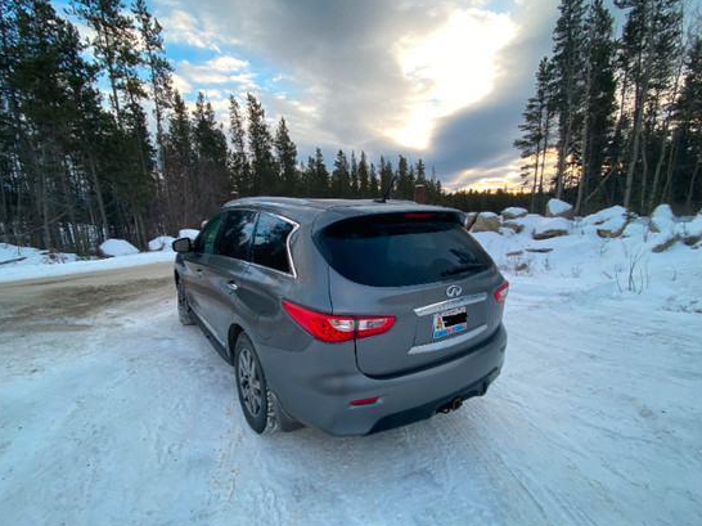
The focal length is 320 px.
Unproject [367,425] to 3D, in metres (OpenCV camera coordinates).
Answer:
(0.09, 0.93, 1.82)

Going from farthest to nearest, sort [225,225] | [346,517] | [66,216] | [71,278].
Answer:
1. [66,216]
2. [71,278]
3. [225,225]
4. [346,517]

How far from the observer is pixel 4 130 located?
74.4ft

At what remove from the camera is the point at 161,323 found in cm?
469

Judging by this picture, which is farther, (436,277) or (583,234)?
(583,234)

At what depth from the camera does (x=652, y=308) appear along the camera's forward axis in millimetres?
4688

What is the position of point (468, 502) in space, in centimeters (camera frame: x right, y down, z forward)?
(66, 136, 181)

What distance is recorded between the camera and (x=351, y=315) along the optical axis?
1756 mm

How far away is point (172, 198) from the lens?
2662 cm

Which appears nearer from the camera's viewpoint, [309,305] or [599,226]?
[309,305]

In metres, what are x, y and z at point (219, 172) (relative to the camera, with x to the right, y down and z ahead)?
(-13.86, -9.39, 33.94)

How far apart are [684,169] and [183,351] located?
1857 inches

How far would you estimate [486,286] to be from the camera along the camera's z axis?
2.28 metres

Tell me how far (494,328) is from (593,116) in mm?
32542

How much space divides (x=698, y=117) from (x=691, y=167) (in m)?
6.47

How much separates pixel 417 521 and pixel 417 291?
1234mm

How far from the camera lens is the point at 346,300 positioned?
70.0 inches

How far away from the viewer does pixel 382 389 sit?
5.93ft

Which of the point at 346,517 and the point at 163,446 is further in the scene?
the point at 163,446

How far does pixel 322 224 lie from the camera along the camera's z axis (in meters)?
2.09

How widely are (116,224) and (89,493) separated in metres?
39.2

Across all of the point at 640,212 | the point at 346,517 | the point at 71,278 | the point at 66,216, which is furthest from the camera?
the point at 66,216

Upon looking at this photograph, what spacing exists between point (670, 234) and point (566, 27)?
27967mm
